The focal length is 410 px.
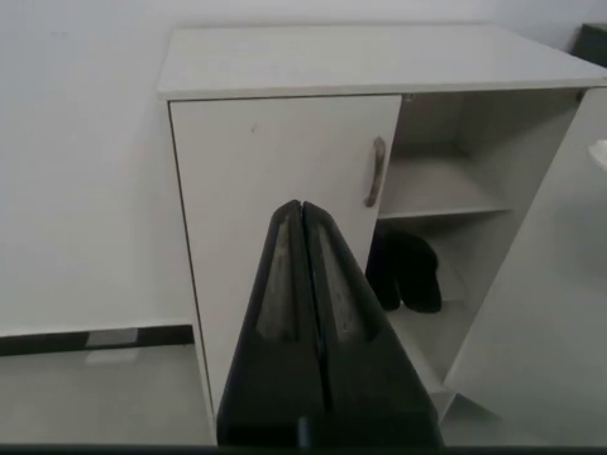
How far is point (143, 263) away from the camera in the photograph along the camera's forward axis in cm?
72.9

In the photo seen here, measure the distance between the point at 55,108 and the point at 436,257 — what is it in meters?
0.637

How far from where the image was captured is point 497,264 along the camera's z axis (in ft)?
1.883

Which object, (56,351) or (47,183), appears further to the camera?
(56,351)

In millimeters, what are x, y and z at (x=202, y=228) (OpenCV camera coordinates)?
(-106, 1, 426)

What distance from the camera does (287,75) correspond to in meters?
0.378

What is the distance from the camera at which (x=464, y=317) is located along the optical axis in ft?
2.169

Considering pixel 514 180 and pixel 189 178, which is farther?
pixel 514 180

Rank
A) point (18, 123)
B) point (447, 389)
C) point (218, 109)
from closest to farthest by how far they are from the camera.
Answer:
point (218, 109), point (18, 123), point (447, 389)

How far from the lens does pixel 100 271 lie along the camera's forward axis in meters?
0.720

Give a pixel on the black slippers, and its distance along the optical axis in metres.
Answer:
[406, 273], 0.669 metres

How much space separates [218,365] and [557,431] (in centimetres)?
52.4

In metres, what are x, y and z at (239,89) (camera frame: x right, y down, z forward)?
(-0.055, -0.118, 0.348)

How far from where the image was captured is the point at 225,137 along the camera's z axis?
37.1cm

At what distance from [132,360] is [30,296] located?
0.238m

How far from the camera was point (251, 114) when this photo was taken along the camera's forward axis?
36.3 centimetres

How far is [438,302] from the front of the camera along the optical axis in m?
0.634

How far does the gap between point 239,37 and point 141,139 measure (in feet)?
0.700
